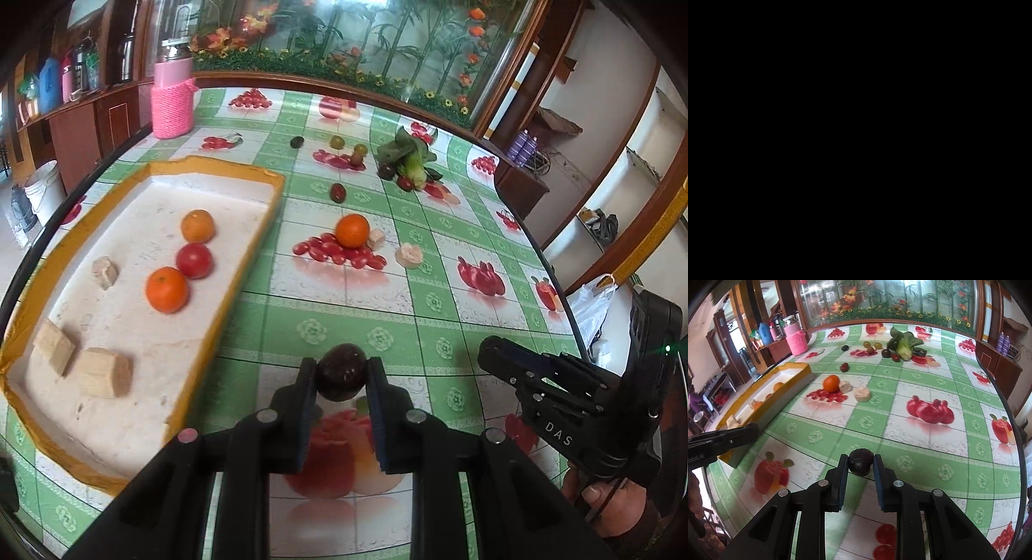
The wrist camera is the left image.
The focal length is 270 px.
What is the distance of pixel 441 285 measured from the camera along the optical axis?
0.28m

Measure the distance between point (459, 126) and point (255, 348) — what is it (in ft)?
4.94

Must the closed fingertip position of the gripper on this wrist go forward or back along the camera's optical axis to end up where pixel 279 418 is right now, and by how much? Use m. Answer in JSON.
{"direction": "back", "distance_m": 0.058}

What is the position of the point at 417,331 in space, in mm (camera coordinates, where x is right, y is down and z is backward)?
(71, 32, -234)

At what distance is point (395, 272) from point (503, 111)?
1624mm

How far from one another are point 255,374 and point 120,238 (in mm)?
199

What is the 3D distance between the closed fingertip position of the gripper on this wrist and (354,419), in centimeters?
6.7

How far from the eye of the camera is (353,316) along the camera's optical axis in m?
0.22

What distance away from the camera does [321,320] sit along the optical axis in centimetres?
21.4

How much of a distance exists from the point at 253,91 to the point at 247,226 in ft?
1.34

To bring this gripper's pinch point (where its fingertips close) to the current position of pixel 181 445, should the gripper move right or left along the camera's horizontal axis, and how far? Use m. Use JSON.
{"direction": "left", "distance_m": 0.044}

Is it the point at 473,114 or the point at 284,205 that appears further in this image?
the point at 473,114

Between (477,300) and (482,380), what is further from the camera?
(477,300)

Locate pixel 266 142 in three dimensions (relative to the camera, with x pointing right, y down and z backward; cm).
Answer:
(-12.1, -25.0, -36.6)

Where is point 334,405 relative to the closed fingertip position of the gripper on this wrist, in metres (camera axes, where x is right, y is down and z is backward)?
(-0.003, 0.042, -0.044)

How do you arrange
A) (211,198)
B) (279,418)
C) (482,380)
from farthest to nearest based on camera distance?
(211,198), (482,380), (279,418)

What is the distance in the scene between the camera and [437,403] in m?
0.20

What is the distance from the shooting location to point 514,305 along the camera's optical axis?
306mm

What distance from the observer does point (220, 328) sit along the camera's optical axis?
14.6 centimetres

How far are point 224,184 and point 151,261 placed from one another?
4.60 inches

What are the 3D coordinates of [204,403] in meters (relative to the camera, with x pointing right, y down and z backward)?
(-0.089, 0.070, -0.149)

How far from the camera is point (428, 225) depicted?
1.122 feet

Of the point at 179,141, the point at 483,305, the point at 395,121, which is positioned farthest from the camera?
the point at 395,121

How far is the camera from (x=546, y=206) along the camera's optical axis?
1224mm

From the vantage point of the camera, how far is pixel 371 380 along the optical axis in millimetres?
101

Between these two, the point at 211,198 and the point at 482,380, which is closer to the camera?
the point at 482,380

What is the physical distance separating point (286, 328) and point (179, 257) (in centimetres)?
10.3
